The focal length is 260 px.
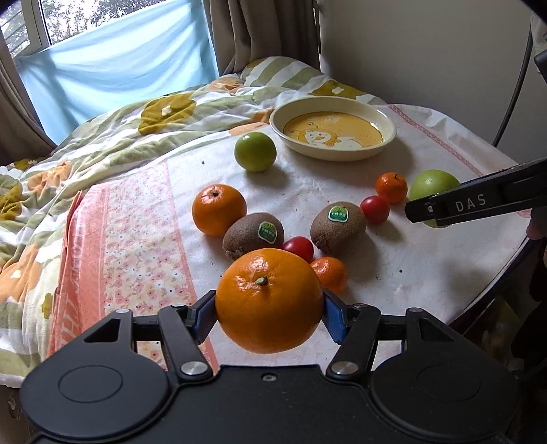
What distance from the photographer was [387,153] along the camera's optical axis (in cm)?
35.4

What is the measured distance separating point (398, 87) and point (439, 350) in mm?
1217

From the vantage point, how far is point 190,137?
0.787m

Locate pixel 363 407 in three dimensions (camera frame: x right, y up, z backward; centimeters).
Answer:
(2.2, -4.0, -4.7)

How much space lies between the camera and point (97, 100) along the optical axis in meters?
1.109

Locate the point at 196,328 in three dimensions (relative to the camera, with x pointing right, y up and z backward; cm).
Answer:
(-3.1, -3.9, -10.0)

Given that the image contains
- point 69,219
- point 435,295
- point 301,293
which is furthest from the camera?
point 69,219

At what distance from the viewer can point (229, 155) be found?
1.247 feet

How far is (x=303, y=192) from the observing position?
0.310 m

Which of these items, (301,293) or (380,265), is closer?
(301,293)

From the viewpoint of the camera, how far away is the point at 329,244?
8.88 inches

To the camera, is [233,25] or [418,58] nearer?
[418,58]

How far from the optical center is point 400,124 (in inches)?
16.27

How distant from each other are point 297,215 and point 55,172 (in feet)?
3.463

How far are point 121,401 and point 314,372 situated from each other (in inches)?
1.98

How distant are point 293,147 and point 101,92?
4.850 feet

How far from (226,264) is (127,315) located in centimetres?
16.9

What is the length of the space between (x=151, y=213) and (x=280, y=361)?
0.809 ft

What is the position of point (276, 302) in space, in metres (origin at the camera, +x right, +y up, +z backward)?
(0.003, -0.030, -0.115)

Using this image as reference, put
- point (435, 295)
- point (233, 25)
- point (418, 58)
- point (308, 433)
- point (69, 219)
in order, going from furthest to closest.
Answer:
point (233, 25) > point (418, 58) > point (69, 219) > point (435, 295) > point (308, 433)

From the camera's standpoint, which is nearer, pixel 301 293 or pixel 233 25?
pixel 301 293

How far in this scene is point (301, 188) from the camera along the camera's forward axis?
31.5 cm

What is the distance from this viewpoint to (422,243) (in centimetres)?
24.6
